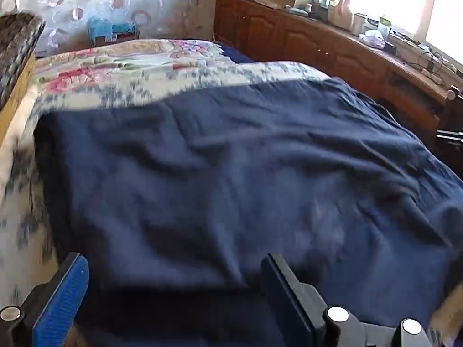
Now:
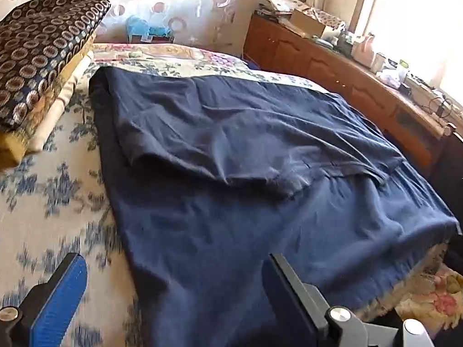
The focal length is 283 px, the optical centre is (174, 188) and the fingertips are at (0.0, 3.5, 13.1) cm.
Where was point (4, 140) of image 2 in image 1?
out of view
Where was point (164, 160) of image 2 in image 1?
[148, 289]
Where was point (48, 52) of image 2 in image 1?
out of view
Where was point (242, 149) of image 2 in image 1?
[255, 212]
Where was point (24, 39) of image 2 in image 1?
out of view
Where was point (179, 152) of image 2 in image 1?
[166, 243]
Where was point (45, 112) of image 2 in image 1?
out of view
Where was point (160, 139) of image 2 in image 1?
[136, 229]
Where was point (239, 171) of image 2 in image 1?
[257, 252]
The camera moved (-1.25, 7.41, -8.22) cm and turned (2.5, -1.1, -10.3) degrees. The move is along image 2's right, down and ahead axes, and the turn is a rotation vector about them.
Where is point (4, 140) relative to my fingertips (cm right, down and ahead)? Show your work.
Same point in image 1: out of view, so can't triangulate
Depth by eye ≈ 19.1 cm
Right of the camera ≈ -13.4 cm
Down from the camera ≈ -3.7 cm
From the fingertips = (right, down, depth) - fingertips = (-13.4, -3.7, 19.1) - (0.0, 3.5, 13.1) = (-13.4, -7.2, 6.0) cm
Between the fingers? no
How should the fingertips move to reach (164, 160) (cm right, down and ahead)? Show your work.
Same point in image 1: (148, 289)
Lens distortion: small
With the camera's turn undone = (148, 289) rotated by (-2.5, 1.1, 10.3) degrees = (134, 297)
Parallax in y = 297 - 160 = 137 px
Pixels from centre = 297 - 188 = 109 px
Depth = (focal length × move down - pixels from centre × move ahead) / parallax = (283 × 7.41 - 109 × (-8.22)) / 137 = (2097.03 - (-895.98)) / 137 = 2993.01 / 137 = 21.8 cm
Right of the camera = (x - centre x) × depth / focal length = (164 - 174) × 21.8 / 283 = -0.8 cm
Down from the camera = (y - centre y) × depth / focal length = (160 - 188) × 21.8 / 283 = -2.2 cm
From the fingertips = (right, down, depth) - fingertips = (-0.8, -2.2, 21.8) - (0.0, 3.5, 13.1) = (-0.8, -5.7, 8.7) cm
Between the fingers? no
